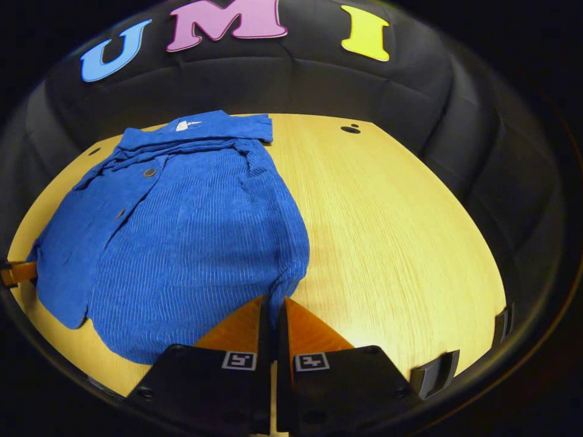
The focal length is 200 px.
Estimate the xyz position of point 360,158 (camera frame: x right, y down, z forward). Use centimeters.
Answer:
(13.6, -13.1, 34.2)

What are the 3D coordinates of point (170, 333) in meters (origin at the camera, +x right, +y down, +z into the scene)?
(-0.091, 0.102, 0.103)

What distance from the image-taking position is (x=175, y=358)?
1.94 inches

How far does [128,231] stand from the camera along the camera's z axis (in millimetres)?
166

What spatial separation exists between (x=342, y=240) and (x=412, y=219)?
12.0 cm

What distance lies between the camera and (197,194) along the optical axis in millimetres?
226

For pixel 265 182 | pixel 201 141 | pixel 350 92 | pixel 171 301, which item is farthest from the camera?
pixel 350 92

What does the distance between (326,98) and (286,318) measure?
2.153 feet

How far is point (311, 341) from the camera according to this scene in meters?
0.084

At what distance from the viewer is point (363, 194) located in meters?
0.259

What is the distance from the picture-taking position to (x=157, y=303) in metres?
0.121

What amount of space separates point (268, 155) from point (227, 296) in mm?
243

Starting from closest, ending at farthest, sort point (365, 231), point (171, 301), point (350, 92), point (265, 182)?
point (171, 301) → point (365, 231) → point (265, 182) → point (350, 92)

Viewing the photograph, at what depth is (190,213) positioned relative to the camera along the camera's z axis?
20.3cm

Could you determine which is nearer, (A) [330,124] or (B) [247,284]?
(B) [247,284]

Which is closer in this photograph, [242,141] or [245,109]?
[242,141]

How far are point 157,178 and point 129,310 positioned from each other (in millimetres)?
225

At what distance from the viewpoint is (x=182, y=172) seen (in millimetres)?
260

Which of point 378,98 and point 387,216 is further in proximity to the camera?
point 378,98

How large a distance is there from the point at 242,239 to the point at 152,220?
0.380ft

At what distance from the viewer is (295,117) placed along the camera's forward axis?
0.518m

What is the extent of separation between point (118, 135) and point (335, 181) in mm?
813

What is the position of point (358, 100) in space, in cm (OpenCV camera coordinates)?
(23.6, -44.4, 50.8)
